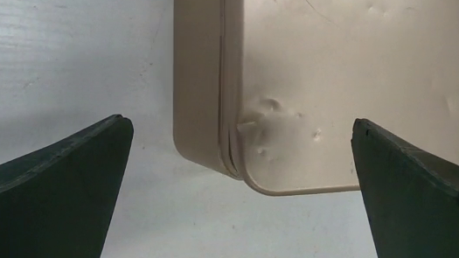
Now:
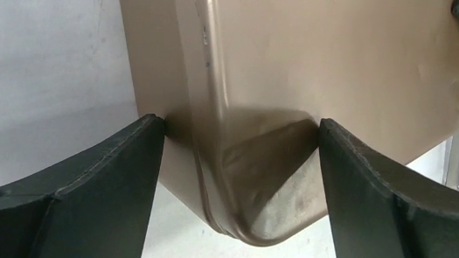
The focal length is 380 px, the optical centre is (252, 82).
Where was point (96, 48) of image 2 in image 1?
[146, 69]
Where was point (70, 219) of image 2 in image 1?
on the gripper
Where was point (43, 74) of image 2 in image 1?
[111, 80]
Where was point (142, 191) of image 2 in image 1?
on the gripper
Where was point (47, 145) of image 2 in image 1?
hidden
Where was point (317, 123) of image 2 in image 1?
moved
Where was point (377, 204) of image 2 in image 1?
on the gripper
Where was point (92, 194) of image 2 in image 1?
on the gripper
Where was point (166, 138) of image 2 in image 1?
moved
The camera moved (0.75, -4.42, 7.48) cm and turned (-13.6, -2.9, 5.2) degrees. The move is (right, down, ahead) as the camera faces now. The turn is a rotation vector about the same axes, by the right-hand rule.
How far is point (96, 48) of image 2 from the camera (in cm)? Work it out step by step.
Match in image 1: (146, 69)
Lens distortion: small
With the camera's turn undone = (146, 69) rotated by (13.6, 2.9, -5.2) degrees = (158, -14)
Parallax in x = 158 - 96 = 62 px
Pixels from centre = 158 - 252 = -94 px
Depth = (focal length · move right - pixels from centre · move ahead) / parallax = (380 · 0.75 - (-94) · 7.48) / 62 = (285 - (-703.12)) / 62 = 988.12 / 62 = 15.9 cm
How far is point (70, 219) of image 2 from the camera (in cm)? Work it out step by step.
Match in image 1: it moves with the camera, so can't triangulate
Depth by eye ≈ 7.5 cm
